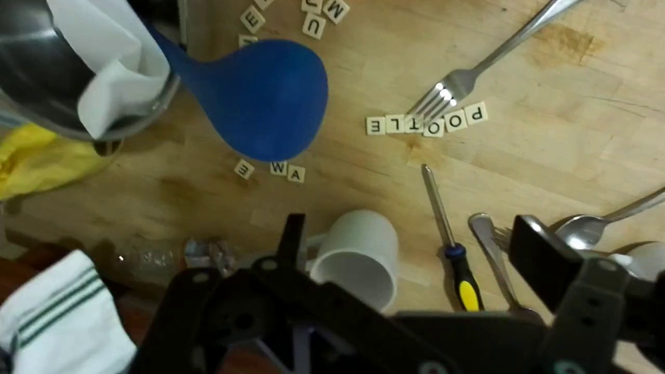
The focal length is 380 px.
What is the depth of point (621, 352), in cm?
44.7
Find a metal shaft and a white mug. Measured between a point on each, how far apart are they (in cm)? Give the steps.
Metal shaft: at (428, 175), depth ≈ 39.9 cm
White mug: at (354, 264), depth ≈ 40.8 cm
Gap in the image plane ≈ 12.2 cm
Depth gap = 40.8 − 39.9 = 0.9 cm
Total distance = √(gap in the image plane² + depth gap²) = √(12.2² + 0.9²) = 12.2 cm
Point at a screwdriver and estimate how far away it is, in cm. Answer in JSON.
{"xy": [467, 291], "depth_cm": 42.4}
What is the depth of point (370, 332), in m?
0.081
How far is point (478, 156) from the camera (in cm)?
38.0
